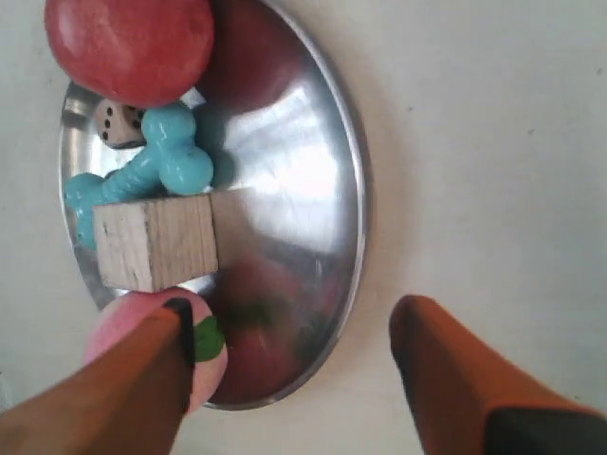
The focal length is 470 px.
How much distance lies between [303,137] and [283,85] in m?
0.03

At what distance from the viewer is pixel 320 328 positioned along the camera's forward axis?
9.68 inches

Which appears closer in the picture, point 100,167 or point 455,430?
point 455,430

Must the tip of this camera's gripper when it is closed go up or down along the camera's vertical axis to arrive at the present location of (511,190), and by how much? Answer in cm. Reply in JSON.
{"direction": "up", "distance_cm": 4.0}

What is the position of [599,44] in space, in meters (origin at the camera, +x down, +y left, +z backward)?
(-0.058, -0.105, -0.167)

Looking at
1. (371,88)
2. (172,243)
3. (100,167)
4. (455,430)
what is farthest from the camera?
(100,167)

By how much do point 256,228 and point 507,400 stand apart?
0.21 m

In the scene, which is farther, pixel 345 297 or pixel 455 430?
pixel 345 297

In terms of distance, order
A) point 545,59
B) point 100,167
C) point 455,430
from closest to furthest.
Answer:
point 455,430 → point 545,59 → point 100,167

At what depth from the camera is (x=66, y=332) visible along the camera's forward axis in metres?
0.43

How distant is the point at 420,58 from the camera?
207 millimetres

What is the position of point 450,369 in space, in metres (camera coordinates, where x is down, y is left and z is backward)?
(0.030, -0.028, -0.088)

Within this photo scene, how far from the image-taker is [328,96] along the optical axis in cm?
22.8

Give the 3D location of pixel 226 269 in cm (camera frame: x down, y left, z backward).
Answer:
(3.7, 4.7, -28.8)

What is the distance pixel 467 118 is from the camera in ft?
0.65

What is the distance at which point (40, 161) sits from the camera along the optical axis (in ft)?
1.38

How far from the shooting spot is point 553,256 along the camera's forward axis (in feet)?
0.60

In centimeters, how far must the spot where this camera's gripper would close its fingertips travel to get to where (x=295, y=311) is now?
14.3

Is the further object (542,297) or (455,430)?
(542,297)

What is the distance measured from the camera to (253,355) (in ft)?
0.91

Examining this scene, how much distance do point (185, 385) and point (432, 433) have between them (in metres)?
0.06

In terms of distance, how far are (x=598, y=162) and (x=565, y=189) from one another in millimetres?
14

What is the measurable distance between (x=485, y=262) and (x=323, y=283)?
0.08 meters

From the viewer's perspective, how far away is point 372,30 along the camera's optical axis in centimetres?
21.9

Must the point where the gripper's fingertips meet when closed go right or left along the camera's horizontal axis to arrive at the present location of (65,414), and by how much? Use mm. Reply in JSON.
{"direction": "left", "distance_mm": 33}

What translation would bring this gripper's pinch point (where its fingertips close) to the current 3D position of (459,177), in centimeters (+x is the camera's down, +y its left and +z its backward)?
(-4.5, -6.8, -8.1)

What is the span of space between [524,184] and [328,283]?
10.7 centimetres
